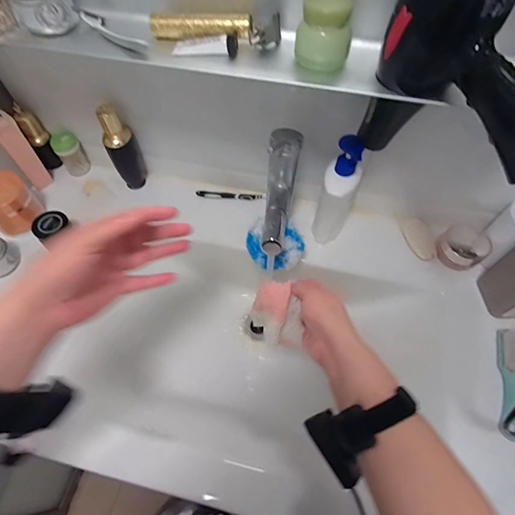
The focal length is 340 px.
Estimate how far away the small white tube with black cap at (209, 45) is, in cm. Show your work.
Edge pixels: (175, 44), (238, 48)
Real span ≈ 7.1 cm
Span in pixels = √((238 − 175)² + (48 − 44)²) = 63 px
Distance = focal length × real span / span in pixels = 340 × 7.1 / 63 = 38.3 cm
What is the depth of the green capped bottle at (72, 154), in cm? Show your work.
Edge pixels: (57, 132), (86, 174)
Real span ≈ 10.3 cm
Span in pixels = √((86 − 57)² + (174 − 132)²) = 51 px
Distance = focal length × real span / span in pixels = 340 × 10.3 / 51 = 68.7 cm
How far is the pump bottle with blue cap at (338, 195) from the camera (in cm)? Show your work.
Edge pixels: (356, 135), (319, 243)
Real span ≈ 18.7 cm
Span in pixels = √((356 − 319)² + (243 − 135)²) = 114 px
Distance = focal length × real span / span in pixels = 340 × 18.7 / 114 = 55.8 cm
